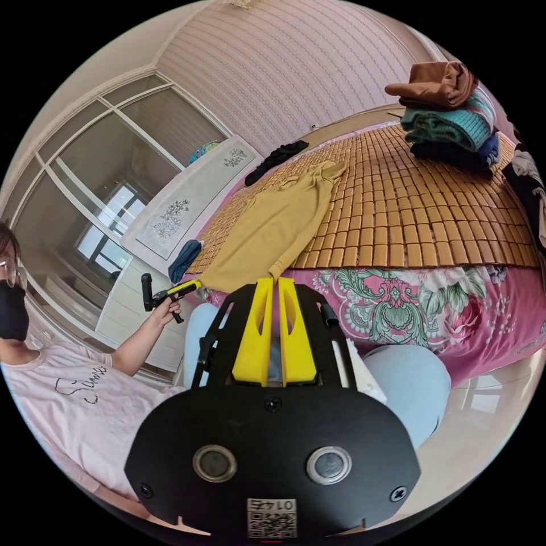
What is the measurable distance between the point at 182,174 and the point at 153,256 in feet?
2.70

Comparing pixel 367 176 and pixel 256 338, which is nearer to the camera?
pixel 256 338

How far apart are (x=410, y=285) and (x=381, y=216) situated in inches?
5.47

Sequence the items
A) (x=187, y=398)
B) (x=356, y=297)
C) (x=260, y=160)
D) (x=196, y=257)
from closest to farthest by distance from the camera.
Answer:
(x=187, y=398)
(x=356, y=297)
(x=196, y=257)
(x=260, y=160)

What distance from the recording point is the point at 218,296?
487 millimetres

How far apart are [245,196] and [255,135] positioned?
1.37 metres

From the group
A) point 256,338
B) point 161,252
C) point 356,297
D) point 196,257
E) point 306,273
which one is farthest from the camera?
point 161,252

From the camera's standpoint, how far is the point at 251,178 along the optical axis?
115.1cm

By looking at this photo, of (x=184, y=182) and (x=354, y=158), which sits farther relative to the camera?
(x=184, y=182)

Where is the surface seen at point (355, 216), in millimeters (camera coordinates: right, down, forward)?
(158, -122, 276)

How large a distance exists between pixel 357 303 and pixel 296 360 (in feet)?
0.59

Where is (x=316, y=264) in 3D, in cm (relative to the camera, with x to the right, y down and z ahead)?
(7.4, -2.5, 27.4)

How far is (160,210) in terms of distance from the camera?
1069 mm

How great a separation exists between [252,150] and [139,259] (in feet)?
5.99

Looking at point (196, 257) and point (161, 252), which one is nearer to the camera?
point (196, 257)

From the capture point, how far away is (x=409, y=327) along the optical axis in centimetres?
15.3

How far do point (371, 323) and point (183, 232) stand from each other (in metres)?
1.44

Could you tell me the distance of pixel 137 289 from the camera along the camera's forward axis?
106.9 centimetres

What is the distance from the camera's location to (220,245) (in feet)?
2.20

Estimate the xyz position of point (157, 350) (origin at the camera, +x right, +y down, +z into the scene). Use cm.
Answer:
(-105.7, 65.1, 112.9)

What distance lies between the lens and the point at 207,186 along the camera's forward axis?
1.33 m

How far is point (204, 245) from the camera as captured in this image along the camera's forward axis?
88.7 cm

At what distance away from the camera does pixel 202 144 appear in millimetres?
1613
